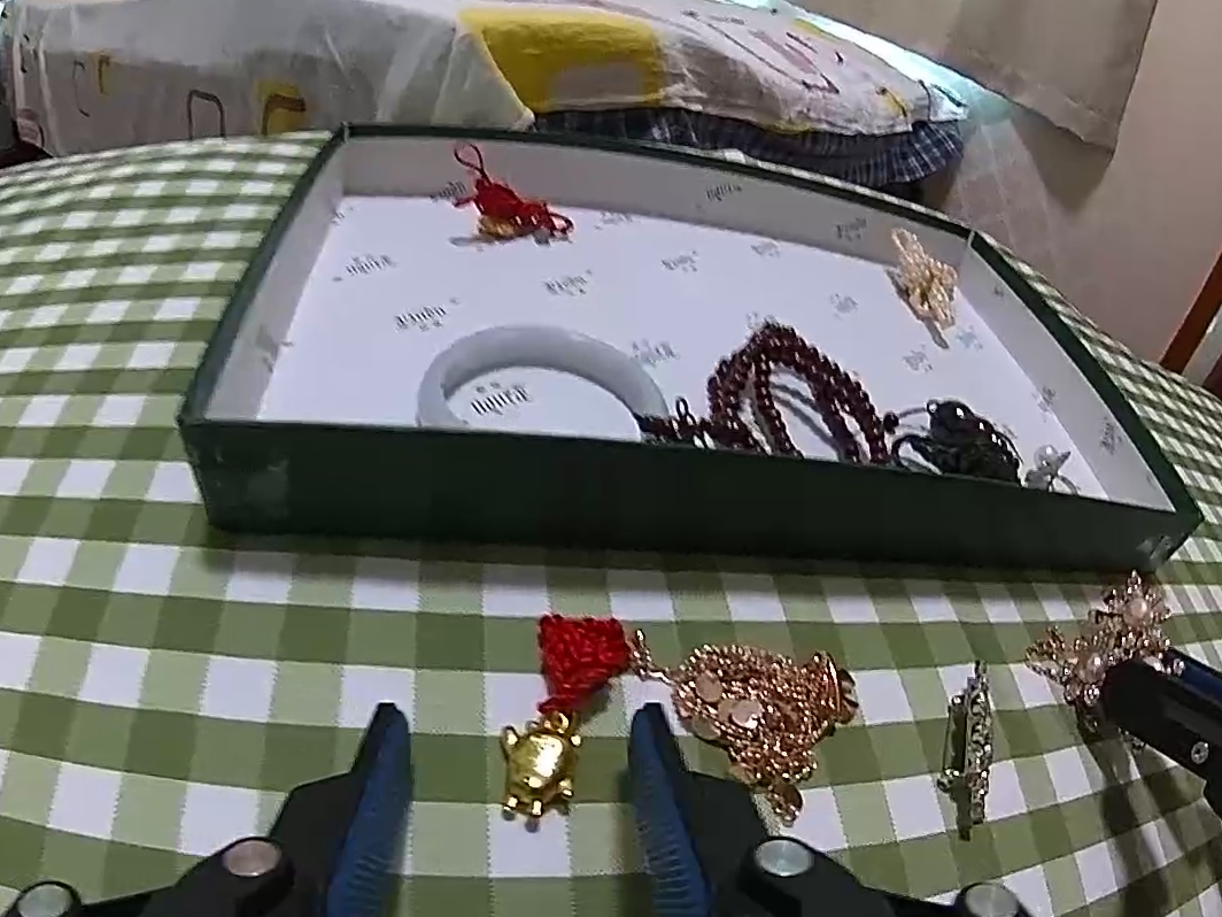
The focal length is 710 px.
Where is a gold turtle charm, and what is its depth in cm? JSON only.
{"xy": [538, 754], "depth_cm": 13.0}
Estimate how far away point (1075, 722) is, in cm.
15.2
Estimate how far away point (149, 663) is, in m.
0.135
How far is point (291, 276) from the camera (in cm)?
21.6
